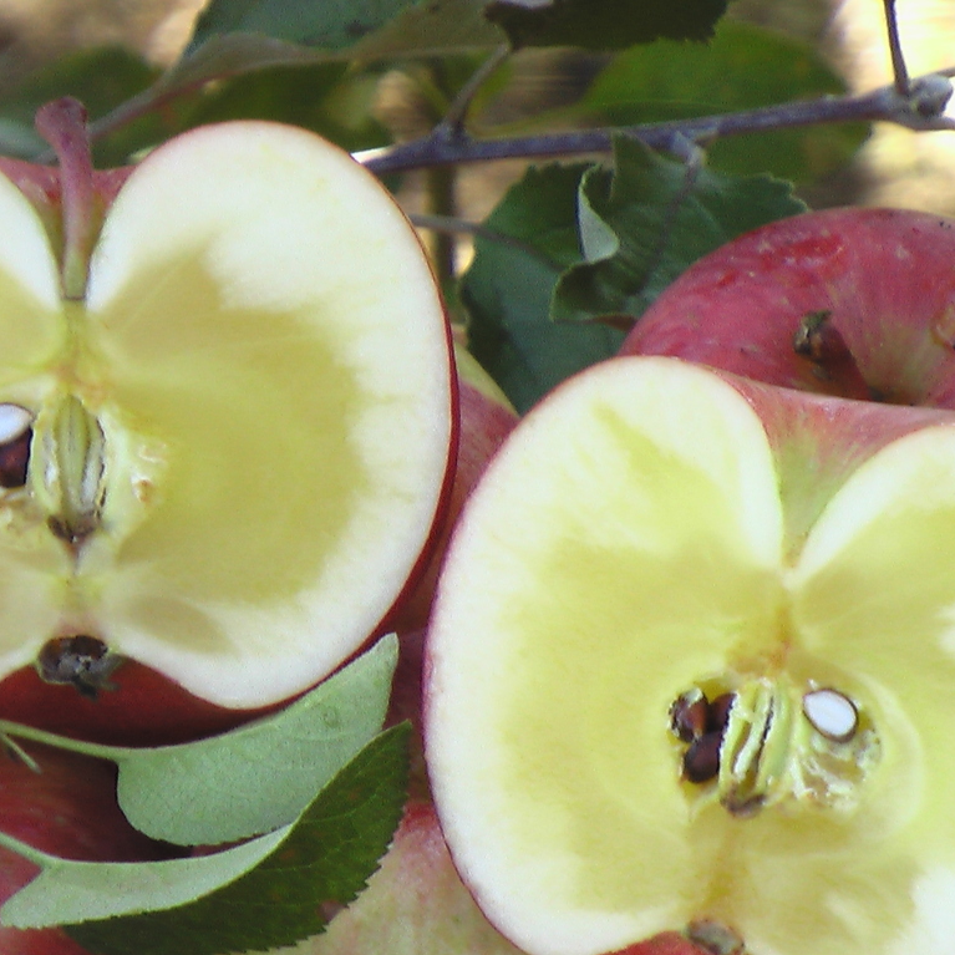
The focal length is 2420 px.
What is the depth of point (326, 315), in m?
0.288
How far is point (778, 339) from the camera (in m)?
0.333
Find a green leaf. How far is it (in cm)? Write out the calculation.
Location: (234, 877)
Opposite edges: (8, 924), (399, 817)
Size in the image = sqrt((399 - 8)^2 + (924 - 817)^2) = 405 px
Actual size ≈ 4.5 cm
Depth = focal length * actual size / size in the image = 2420 * 4.5 / 405 = 26.9 cm
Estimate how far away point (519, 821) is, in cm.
26.4
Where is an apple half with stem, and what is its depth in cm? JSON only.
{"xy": [790, 697], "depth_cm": 26.7}
